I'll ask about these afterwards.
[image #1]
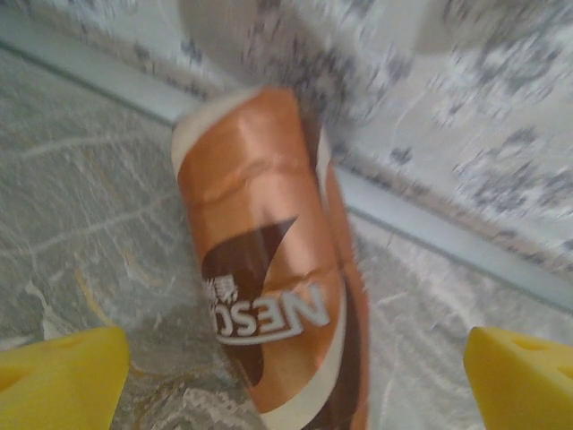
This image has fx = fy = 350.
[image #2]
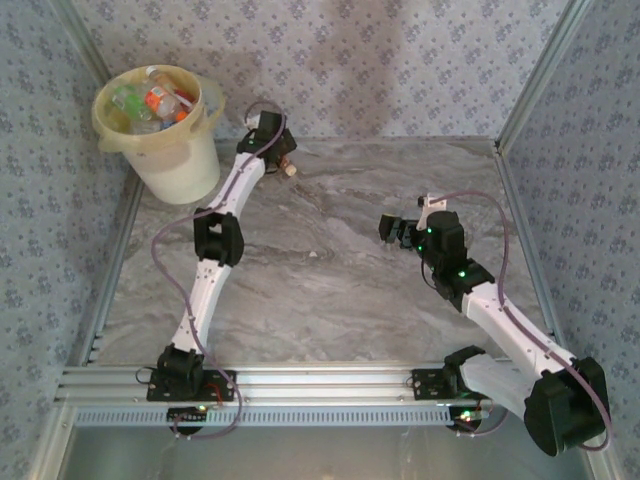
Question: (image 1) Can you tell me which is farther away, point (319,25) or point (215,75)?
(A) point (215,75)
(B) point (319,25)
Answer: (A) point (215,75)

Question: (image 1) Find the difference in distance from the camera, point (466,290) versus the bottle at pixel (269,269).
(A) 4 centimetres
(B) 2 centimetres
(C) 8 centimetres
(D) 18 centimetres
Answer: (C) 8 centimetres

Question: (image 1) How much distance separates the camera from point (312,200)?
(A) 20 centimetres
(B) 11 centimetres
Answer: (B) 11 centimetres

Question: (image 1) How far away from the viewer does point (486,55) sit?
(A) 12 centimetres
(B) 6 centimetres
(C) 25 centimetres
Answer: (A) 12 centimetres

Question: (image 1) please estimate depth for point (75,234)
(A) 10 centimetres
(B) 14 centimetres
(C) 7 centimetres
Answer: (B) 14 centimetres

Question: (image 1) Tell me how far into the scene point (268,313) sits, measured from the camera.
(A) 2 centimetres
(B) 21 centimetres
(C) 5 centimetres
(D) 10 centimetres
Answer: (D) 10 centimetres

